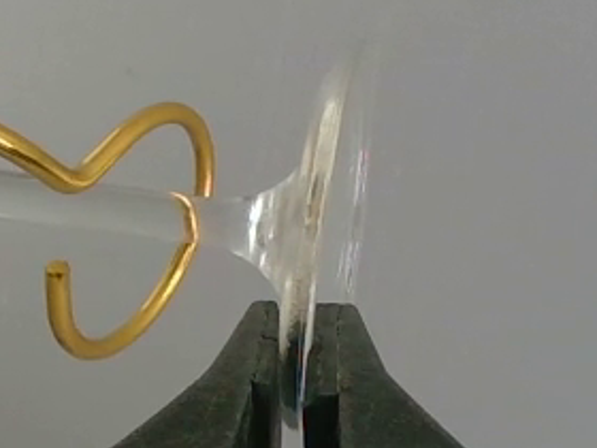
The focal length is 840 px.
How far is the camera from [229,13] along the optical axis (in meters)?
0.351

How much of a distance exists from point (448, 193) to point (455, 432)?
0.104m

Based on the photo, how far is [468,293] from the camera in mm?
339

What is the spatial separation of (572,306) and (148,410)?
0.216 metres

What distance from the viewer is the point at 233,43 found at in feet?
1.161

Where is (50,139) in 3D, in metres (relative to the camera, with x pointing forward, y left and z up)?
(0.405, 0.118, 0.040)

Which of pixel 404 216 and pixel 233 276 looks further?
pixel 233 276

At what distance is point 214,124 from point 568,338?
0.564ft

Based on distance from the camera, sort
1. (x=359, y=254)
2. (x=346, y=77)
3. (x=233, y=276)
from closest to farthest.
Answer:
(x=346, y=77) → (x=359, y=254) → (x=233, y=276)

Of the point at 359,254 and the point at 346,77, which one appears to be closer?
the point at 346,77

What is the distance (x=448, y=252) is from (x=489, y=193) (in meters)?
0.030

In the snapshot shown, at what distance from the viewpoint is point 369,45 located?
1.079 feet

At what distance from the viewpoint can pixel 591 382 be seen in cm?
32.6

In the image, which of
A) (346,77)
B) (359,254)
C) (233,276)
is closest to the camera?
(346,77)

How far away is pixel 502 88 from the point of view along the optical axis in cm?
31.3

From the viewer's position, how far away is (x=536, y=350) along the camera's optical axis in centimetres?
33.3

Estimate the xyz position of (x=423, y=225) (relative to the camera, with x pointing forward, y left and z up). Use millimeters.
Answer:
(339, -51, 0)

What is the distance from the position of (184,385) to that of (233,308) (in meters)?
0.052

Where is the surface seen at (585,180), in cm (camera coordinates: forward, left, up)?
(30.9, -10.7, 1.6)

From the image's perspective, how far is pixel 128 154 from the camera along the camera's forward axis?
1.281 feet

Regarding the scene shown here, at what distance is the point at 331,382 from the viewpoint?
0.103 metres

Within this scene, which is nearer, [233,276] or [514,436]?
[514,436]

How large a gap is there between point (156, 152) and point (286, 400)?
0.291 m
